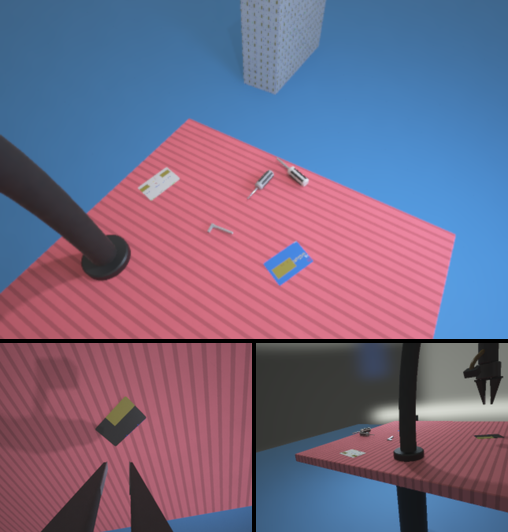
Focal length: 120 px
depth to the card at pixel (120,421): 22.0 centimeters.
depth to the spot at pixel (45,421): 22.9 centimeters.
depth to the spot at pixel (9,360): 19.0 centimeters.
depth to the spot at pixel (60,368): 19.0 centimeters.
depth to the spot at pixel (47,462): 26.9 centimeters.
